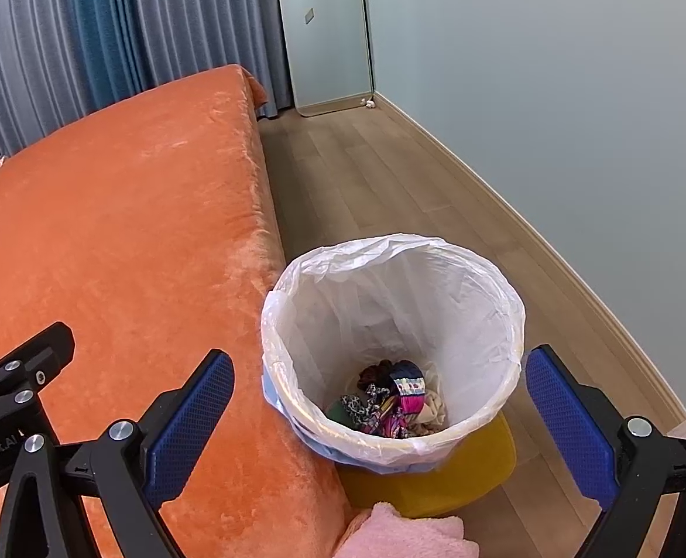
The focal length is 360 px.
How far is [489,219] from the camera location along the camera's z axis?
1.228 meters

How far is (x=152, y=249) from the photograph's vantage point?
0.525 metres

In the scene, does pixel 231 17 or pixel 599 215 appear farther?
pixel 231 17

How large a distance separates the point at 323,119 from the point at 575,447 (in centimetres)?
213.2

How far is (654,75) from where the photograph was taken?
0.453 meters

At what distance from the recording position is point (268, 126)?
1.990 meters

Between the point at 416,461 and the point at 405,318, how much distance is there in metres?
0.235

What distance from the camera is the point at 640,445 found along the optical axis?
0.173ft

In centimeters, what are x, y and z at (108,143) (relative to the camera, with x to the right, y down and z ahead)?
(-76.8, -41.0, 93.0)

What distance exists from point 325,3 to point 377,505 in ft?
7.455

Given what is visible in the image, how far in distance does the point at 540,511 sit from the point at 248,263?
0.775 m

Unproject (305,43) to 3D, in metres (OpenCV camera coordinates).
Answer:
(-0.256, -1.370, 1.804)

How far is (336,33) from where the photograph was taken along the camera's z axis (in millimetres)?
1813

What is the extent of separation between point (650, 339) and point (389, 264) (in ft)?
2.616

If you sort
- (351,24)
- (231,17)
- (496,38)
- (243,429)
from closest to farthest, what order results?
(243,429)
(496,38)
(231,17)
(351,24)

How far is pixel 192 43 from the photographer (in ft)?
5.301

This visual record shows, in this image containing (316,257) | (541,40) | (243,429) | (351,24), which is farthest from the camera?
(351,24)

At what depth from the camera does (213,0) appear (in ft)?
4.833

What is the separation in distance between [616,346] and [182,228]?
42.09 inches

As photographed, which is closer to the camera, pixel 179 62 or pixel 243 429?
pixel 243 429

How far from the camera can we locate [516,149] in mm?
1026

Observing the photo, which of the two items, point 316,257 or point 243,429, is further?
point 316,257

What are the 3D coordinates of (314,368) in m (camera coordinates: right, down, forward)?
(-0.037, 0.114, 0.455)
